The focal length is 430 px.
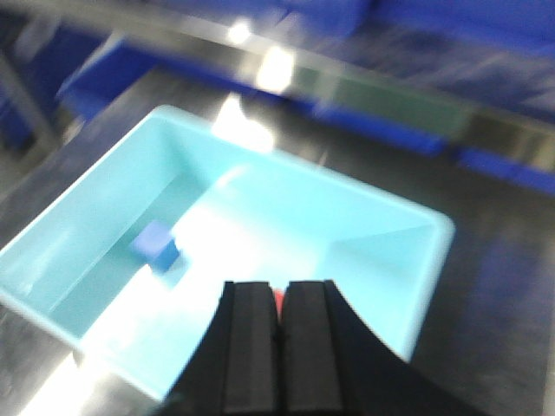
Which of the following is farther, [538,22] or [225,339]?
[538,22]

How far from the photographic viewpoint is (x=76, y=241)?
0.420 metres

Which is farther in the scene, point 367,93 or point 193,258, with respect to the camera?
point 367,93

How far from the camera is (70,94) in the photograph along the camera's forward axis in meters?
0.989

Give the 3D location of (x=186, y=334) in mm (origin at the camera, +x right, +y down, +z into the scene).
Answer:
(-85, 133, 405)

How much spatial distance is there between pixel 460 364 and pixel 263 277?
0.201 m

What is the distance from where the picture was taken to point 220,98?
2.051 feet

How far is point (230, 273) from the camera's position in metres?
0.446

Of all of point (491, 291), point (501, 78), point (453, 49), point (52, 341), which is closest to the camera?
point (52, 341)

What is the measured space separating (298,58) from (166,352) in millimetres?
357

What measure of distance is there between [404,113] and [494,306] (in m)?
0.230

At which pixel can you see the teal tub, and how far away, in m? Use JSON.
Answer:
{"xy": [96, 195], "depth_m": 0.423}

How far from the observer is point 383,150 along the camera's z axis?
1.842 feet

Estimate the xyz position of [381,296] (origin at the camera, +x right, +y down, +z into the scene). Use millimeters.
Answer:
(105, 103, 431)

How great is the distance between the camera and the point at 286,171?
1.389 ft

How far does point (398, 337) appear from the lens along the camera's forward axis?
0.327m

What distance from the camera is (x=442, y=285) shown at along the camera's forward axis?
0.445 meters

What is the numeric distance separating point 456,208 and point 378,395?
47.6cm
